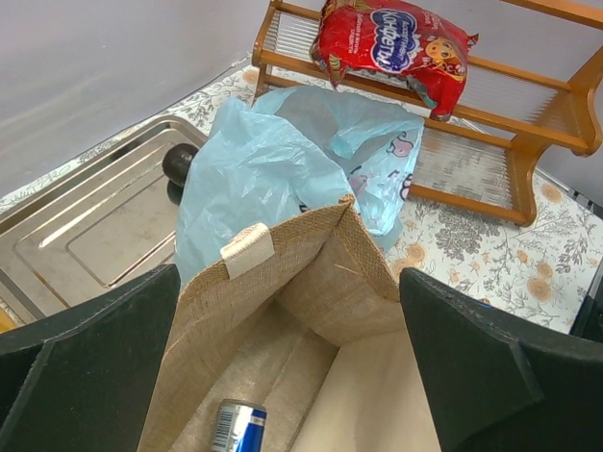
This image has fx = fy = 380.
I'm trying to tell which is farther from the camera, the spot at pixel (137,26) or the spot at pixel (217,97). the spot at pixel (217,97)
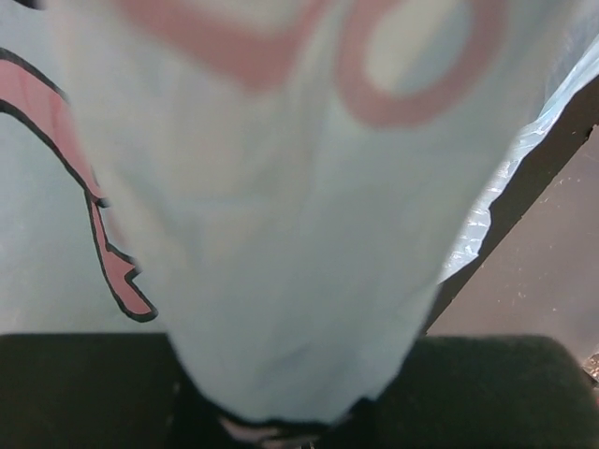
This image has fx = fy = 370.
I'm trying to tell which is farther from the camera, the spot at pixel (120,261) or the spot at pixel (37,179). the spot at pixel (120,261)
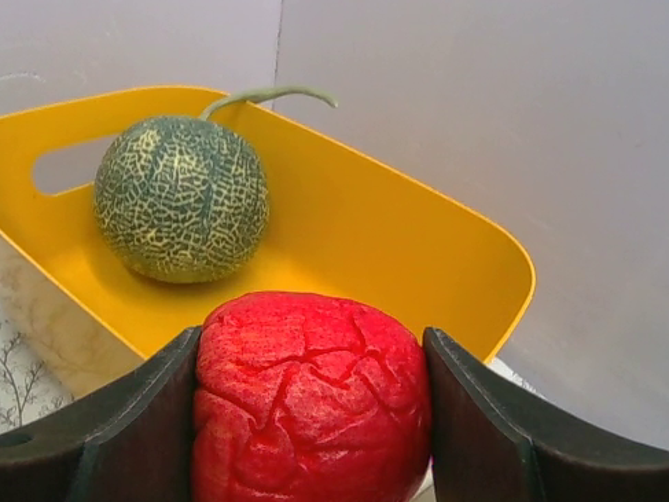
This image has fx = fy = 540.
I'm trying to tell which is farther from the camera, the spot at pixel (666,359) or the spot at pixel (175,402). the spot at pixel (666,359)
